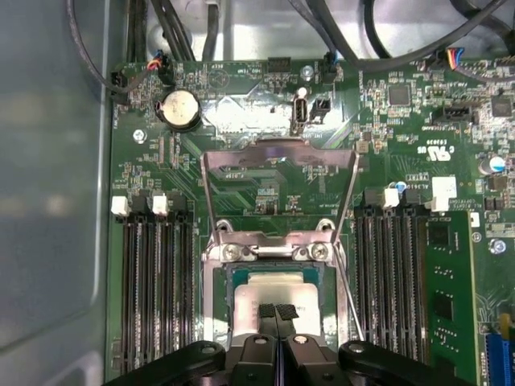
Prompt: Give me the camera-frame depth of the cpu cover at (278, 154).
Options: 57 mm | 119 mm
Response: 119 mm

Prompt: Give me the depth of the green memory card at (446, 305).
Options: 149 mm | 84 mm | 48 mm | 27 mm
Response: 149 mm

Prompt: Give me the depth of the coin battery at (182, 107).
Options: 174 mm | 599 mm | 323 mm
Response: 174 mm

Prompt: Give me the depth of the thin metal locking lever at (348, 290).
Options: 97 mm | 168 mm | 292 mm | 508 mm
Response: 168 mm

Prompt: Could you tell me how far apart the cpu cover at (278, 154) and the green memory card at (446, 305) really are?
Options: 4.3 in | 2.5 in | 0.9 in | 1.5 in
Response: 4.3 in

